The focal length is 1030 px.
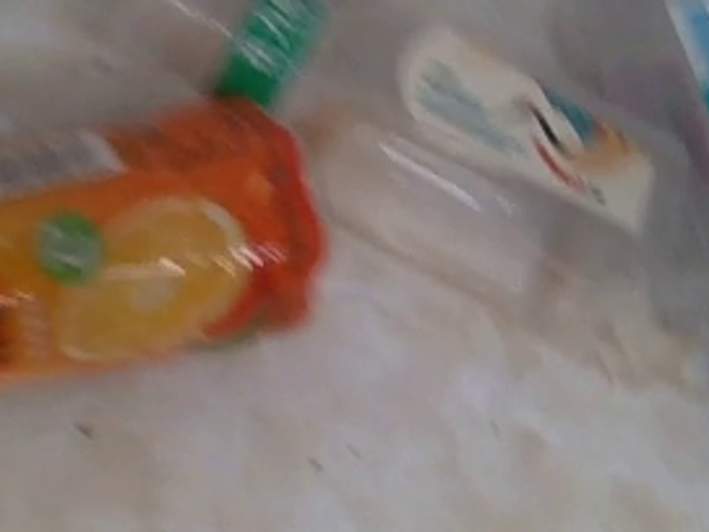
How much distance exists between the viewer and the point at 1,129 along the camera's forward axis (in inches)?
11.15

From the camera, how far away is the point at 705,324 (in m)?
0.358

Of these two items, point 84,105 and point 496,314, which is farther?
point 496,314

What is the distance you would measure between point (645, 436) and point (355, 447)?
100 mm

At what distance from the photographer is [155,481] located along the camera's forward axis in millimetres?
271

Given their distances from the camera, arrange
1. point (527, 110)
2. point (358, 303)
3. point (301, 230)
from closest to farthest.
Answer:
point (301, 230) < point (527, 110) < point (358, 303)

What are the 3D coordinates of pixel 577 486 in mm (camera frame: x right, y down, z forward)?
(67, 67, 322)

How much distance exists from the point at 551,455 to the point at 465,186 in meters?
0.089

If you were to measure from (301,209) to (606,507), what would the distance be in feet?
0.479

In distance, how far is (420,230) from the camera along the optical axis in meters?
0.328

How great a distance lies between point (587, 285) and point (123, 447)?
0.533 feet

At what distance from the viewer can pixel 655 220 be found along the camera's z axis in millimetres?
290

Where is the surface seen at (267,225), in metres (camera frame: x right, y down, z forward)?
(-0.021, -0.009, 0.241)

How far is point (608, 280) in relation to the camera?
0.351 meters

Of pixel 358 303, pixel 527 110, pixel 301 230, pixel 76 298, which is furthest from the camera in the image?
pixel 358 303

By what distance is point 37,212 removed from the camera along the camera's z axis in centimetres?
22.0

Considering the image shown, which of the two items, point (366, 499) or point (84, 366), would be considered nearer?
point (84, 366)

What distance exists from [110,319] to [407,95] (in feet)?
0.323

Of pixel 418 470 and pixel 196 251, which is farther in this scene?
pixel 418 470

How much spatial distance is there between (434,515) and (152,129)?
137 millimetres

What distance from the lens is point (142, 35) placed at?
26.7 centimetres

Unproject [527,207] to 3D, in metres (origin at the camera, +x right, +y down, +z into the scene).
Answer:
(0.056, -0.019, 0.347)

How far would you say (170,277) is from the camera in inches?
9.09
